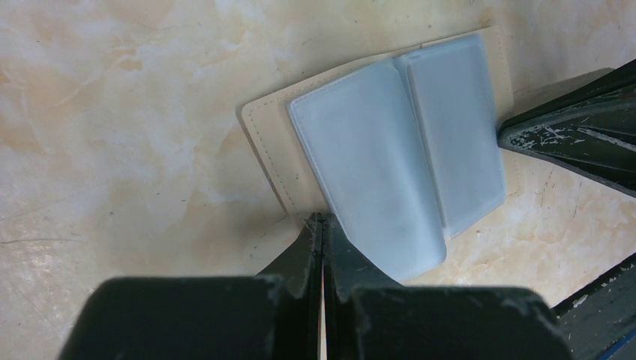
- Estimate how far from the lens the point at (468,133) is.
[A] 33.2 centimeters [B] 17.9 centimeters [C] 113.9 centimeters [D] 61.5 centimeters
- [B] 17.9 centimeters
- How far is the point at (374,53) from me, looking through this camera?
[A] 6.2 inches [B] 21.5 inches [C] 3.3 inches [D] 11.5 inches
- [A] 6.2 inches
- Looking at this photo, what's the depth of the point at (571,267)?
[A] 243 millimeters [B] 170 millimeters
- [A] 243 millimeters
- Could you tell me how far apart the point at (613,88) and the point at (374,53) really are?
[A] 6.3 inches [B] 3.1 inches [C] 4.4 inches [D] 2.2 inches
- [C] 4.4 inches
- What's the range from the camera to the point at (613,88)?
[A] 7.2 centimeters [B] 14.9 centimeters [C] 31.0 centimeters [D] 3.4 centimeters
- [B] 14.9 centimeters
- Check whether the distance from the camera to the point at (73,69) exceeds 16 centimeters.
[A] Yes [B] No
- [B] No
